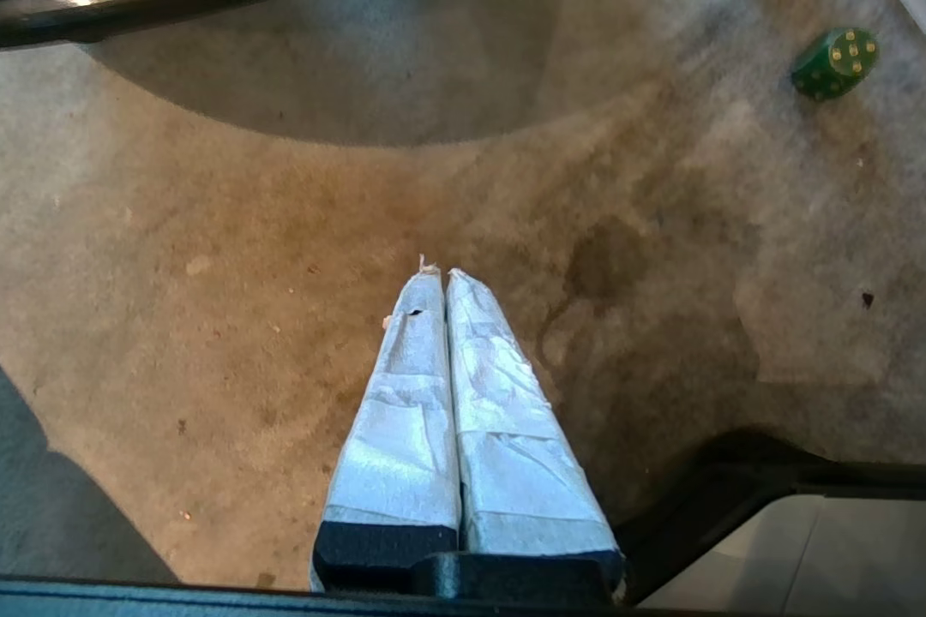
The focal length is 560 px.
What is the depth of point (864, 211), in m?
0.583
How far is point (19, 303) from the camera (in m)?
0.611
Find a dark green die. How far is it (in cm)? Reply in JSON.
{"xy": [837, 61], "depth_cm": 53.4}
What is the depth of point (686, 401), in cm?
58.8
